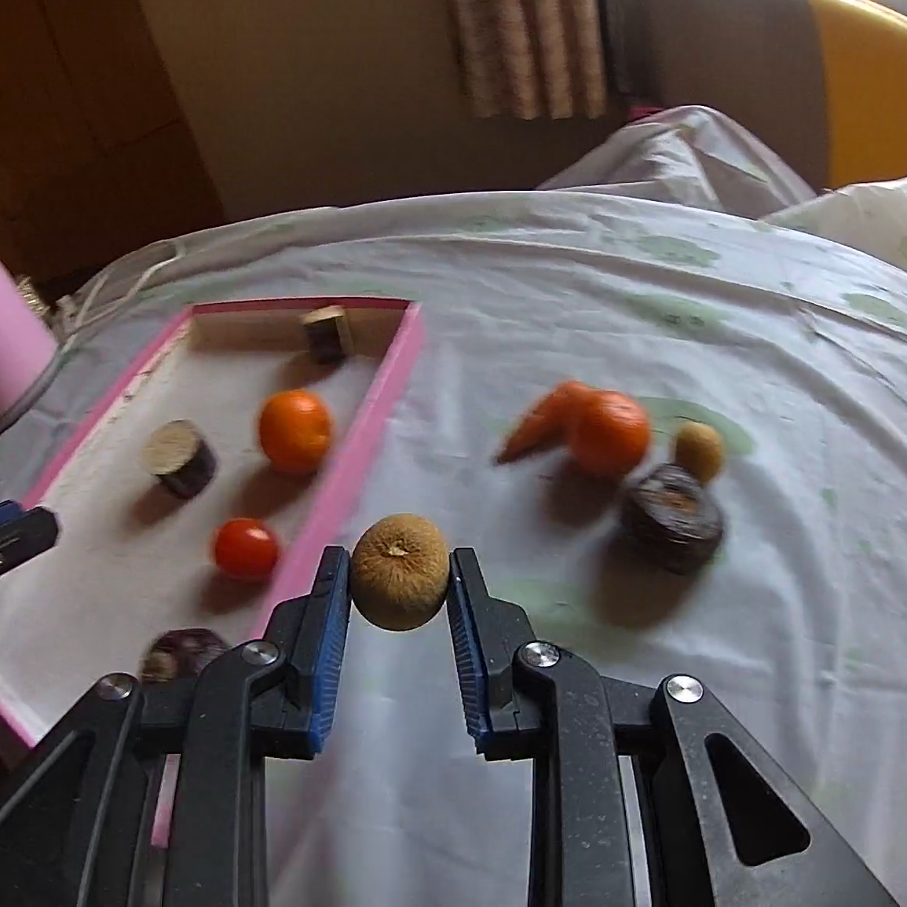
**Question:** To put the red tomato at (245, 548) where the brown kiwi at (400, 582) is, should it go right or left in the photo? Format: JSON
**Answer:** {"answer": "right"}

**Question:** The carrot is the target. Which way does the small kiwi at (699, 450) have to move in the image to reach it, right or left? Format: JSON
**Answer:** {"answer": "left"}

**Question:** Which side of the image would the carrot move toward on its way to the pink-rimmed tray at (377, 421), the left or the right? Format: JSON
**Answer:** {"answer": "left"}

